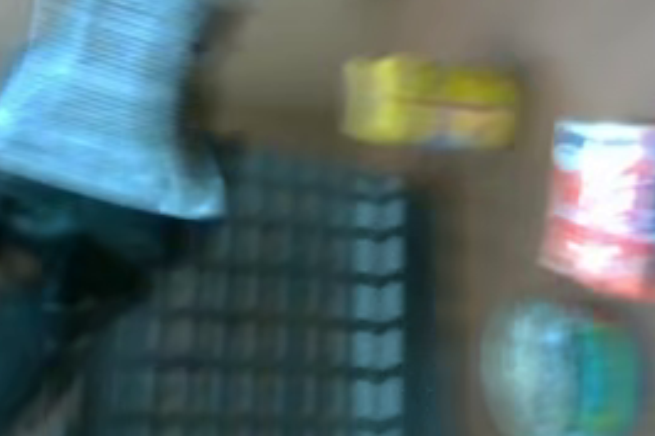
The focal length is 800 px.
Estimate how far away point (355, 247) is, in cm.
61.6
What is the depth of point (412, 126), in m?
0.522
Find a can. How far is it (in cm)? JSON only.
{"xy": [629, 183], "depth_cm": 32.4}
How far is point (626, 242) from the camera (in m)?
0.324
